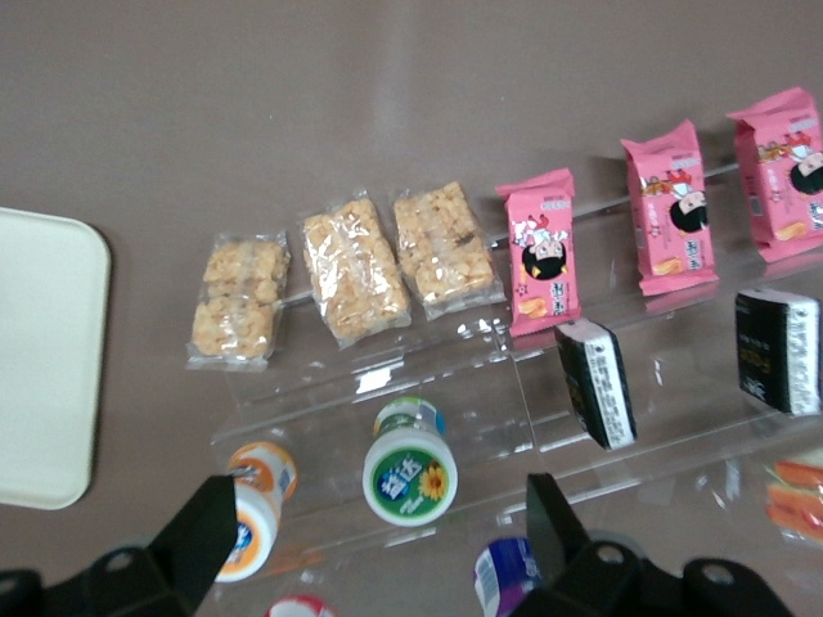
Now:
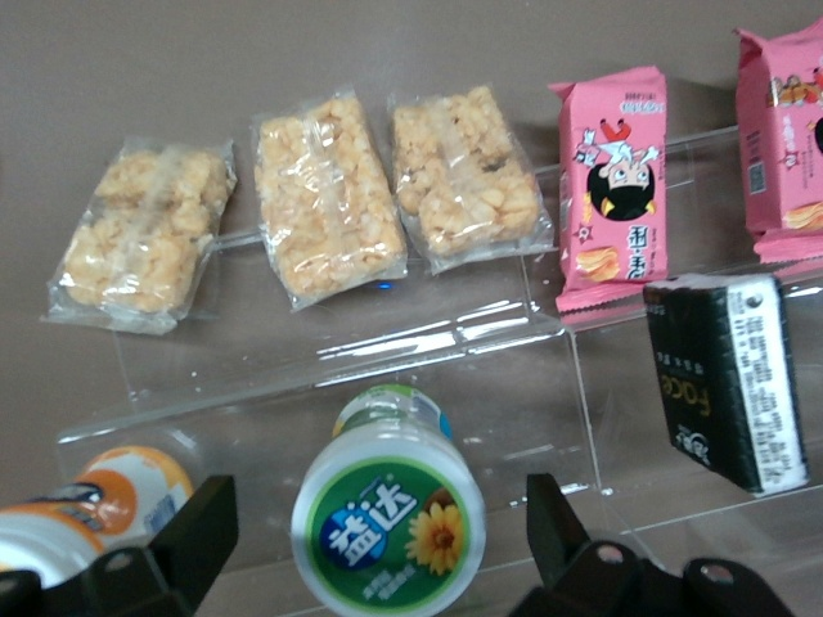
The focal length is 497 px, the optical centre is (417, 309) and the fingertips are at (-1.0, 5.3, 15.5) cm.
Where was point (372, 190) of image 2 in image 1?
[384, 267]
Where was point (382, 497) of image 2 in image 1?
[405, 466]
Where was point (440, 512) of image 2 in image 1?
[433, 471]
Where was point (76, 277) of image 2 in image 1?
[202, 338]
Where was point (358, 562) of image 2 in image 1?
[396, 497]
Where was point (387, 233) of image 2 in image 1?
[396, 296]
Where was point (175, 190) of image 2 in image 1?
[255, 275]
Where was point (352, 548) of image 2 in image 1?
[392, 490]
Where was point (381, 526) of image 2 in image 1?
[405, 479]
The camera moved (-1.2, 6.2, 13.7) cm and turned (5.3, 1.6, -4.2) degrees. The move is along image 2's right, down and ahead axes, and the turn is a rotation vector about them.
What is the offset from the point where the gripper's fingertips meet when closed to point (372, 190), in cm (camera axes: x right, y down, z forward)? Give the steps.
Match in image 1: (384, 267)
Lens distortion: small
Corrected for the turn = (384, 267) rotated by (-5.3, -1.6, 4.2) degrees = (372, 310)
Disparity in y = 310 - 190 = 120 px
Pixels from centre = 310 - 309 = 1 px
Depth = (focal length * move down - pixels from centre * move ahead) / disparity = (497 * 6.2 - 1 * 13.7) / 120 = (3081.4 - 13.7) / 120 = 3067.7 / 120 = 25.6 cm
Right of the camera = (x - centre x) * depth / focal length = (372 - 417) * 25.6 / 497 = -2.3 cm
Down from the camera = (y - centre y) * depth / focal length = (190 - 309) * 25.6 / 497 = -6.1 cm
Offset = (right, down, depth) - fingertips = (-2.3, -6.1, 25.6) - (-1.0, 5.3, 15.5) = (-1.3, -11.4, 10.1) cm
Between the fingers? no
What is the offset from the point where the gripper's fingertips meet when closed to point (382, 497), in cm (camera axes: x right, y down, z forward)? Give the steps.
Match in image 1: (405, 466)
Lens distortion: small, but the parallax is too slight for a reliable depth
Estimated depth ~ 13.7 cm
Right of the camera = (x - centre x) * depth / focal length = (382 - 417) * 13.7 / 497 = -1.0 cm
Down from the camera = (y - centre y) * depth / focal length = (497 - 309) * 13.7 / 497 = 5.2 cm
Offset = (right, down, depth) - fingertips = (-1.0, 5.2, 13.7) - (-1.0, 5.3, 15.5) = (0.0, -0.1, -1.8) cm
Between the fingers? yes
